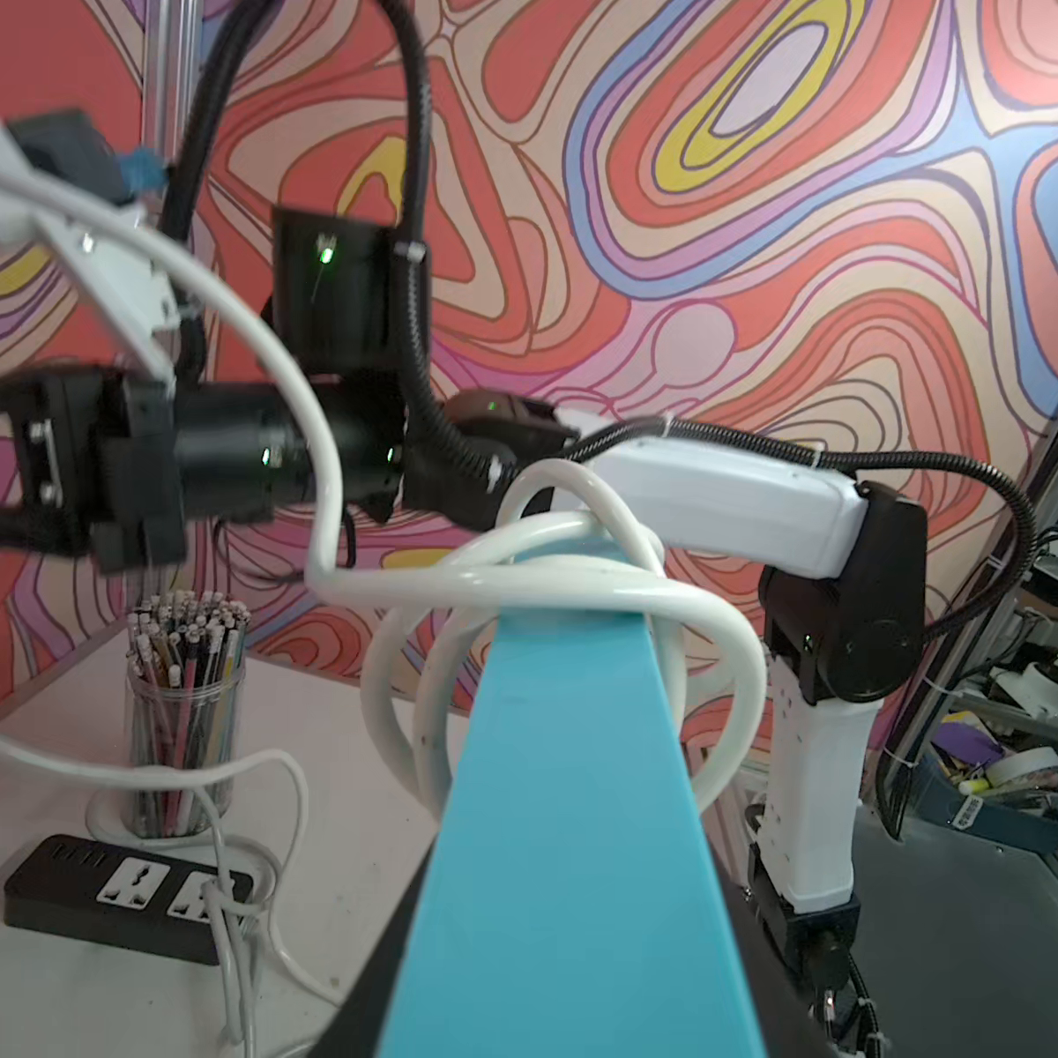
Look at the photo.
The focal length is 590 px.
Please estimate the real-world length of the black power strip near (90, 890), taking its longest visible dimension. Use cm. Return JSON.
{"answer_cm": 13.7}
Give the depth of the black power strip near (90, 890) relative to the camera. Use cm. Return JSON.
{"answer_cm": 43.2}
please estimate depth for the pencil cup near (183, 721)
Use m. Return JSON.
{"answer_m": 0.475}
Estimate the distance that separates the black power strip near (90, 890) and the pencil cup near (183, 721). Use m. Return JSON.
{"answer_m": 0.119}
